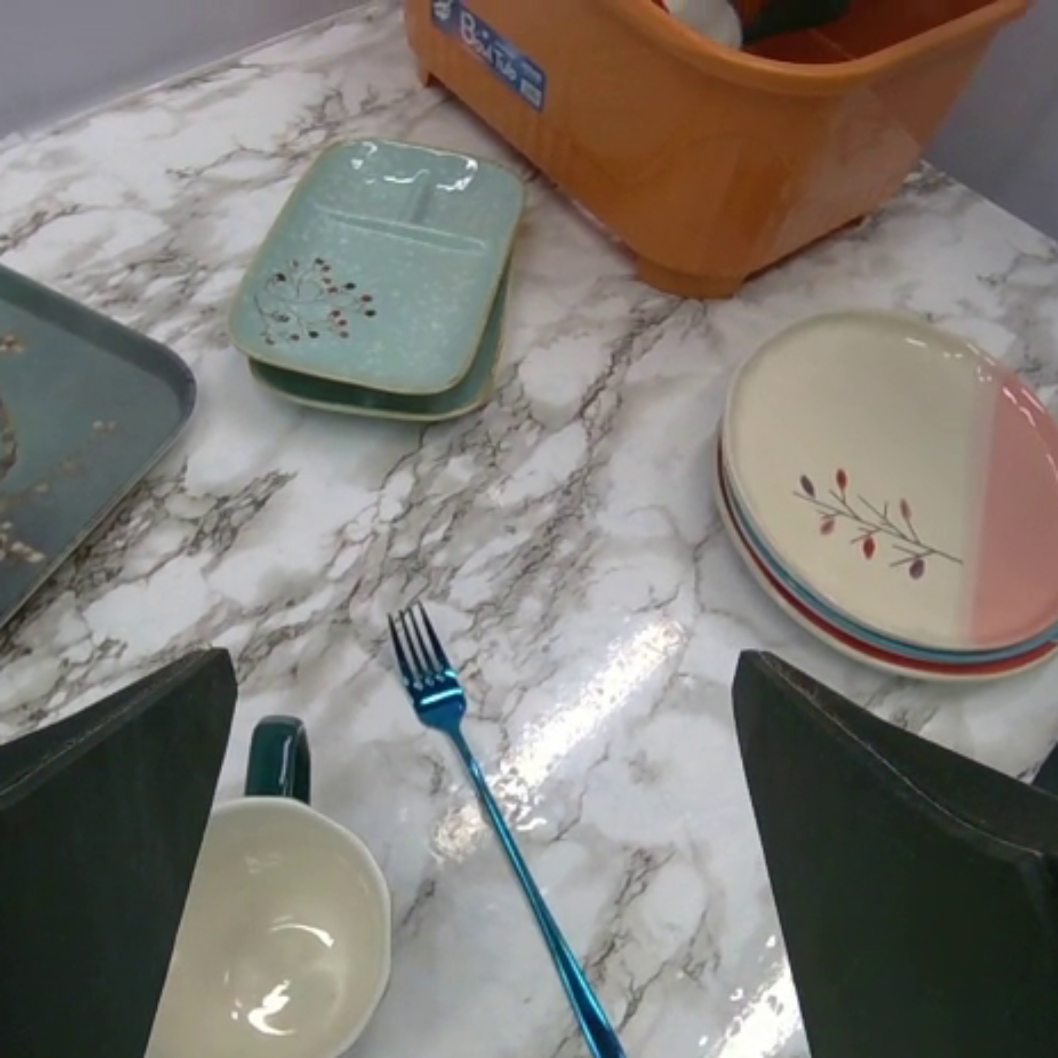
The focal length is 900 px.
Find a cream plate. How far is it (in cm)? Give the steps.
Pixel: (908, 478)
Opposite edges: (793, 327), (1029, 641)
Size in the image = √((1029 - 793)² + (641 - 327)²) = 393 px
True size ≈ 20.8 cm
Distance from the camera = focal length × true size / size in the image = 900 × 20.8 / 393 = 47.6 cm
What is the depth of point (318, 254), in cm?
52.7
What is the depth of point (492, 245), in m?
0.540
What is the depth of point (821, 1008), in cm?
10.9
